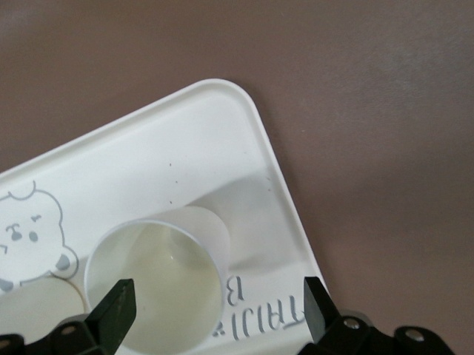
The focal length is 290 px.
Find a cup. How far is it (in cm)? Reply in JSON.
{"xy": [173, 251], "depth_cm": 22.9}
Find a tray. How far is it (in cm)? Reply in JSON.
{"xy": [195, 148], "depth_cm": 22.2}
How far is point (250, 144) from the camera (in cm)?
21.6
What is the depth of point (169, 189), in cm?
22.9
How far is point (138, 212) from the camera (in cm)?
23.6
